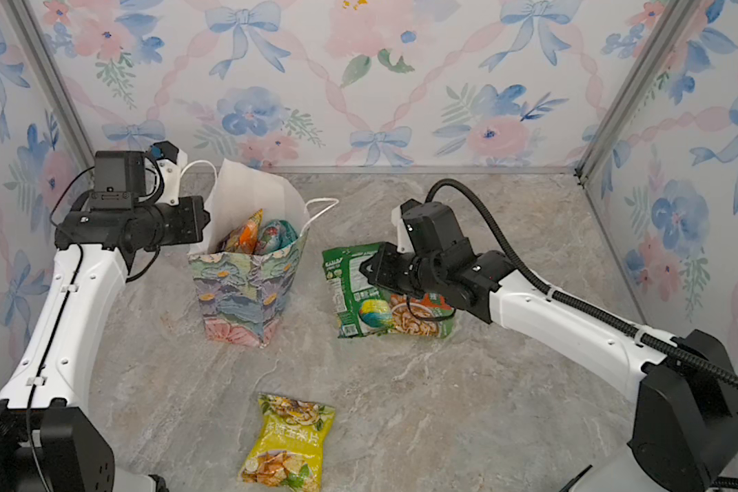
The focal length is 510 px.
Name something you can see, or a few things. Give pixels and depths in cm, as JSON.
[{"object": "orange Fox's fruits candy bag", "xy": [244, 238], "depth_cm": 88.6}, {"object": "yellow chips snack bag", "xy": [287, 448], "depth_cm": 80.1}, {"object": "floral paper gift bag", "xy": [246, 298], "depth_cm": 83.9}]
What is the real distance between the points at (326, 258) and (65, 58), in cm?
66.0
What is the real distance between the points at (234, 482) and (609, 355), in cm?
57.2
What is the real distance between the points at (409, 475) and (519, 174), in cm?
75.1
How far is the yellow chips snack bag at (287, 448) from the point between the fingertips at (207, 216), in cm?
38.6
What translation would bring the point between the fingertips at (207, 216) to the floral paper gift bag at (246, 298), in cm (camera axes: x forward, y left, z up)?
1.6, -6.1, -13.5
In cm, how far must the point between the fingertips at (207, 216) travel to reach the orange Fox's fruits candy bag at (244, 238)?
9.1
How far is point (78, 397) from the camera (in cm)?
43.6
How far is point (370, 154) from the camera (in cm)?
124.0
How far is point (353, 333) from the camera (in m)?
0.876
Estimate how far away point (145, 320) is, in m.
0.984
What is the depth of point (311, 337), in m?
0.963
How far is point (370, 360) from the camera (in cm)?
93.4
